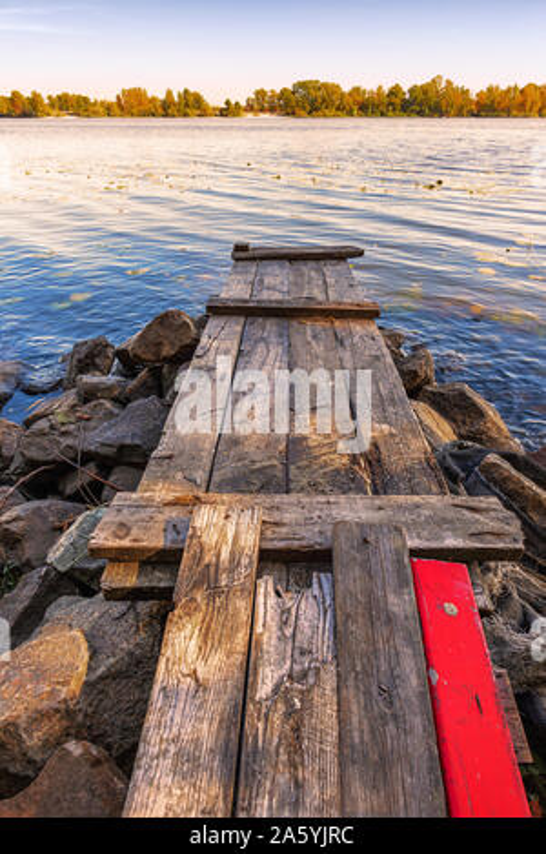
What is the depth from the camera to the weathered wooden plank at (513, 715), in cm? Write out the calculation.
Edge pixels: (498, 668), (527, 764)
True size across the view ≈ 35.1 cm
Size in pixels = √((527 − 498)² + (764 − 668)²) = 100 px
Focal length ≈ 480 px
Depth = focal length × true size / size in pixels = 480 × 35.1 / 100 = 168.5 cm
